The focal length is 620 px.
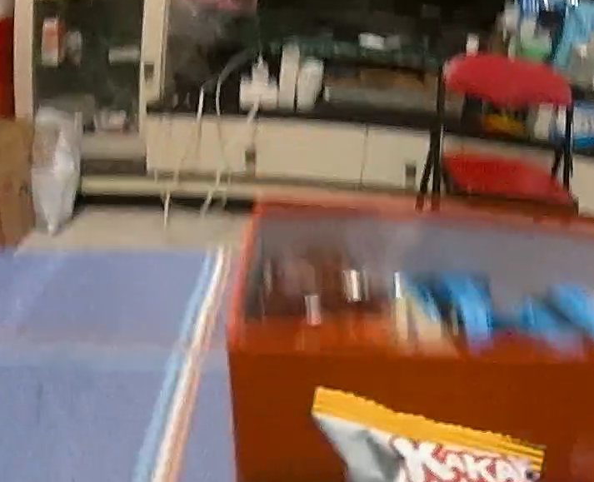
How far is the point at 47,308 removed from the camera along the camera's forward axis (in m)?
0.476

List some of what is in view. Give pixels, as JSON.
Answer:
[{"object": "open orange rectangular cardboard box", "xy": [484, 419]}]

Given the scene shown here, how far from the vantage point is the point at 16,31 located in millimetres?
1606

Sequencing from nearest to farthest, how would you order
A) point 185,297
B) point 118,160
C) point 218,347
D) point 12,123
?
point 218,347 < point 185,297 < point 12,123 < point 118,160

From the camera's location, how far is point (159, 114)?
5.142ft

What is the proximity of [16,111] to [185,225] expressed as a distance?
681 mm

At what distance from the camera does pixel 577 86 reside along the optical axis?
4.862ft

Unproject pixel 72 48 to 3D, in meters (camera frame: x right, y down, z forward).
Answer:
(-0.678, -0.577, 1.684)

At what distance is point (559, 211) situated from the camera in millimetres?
1185

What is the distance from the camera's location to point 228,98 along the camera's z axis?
157.6cm

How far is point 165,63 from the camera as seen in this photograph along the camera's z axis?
1640 mm

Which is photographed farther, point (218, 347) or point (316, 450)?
point (218, 347)

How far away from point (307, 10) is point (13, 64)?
2.849ft

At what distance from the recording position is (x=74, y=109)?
1.752m

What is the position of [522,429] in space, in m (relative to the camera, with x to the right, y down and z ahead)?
(0.108, 0.090, 0.275)

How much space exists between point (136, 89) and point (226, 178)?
40.4 centimetres

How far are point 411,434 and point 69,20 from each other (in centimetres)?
180.7

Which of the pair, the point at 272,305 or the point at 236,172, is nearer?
the point at 272,305
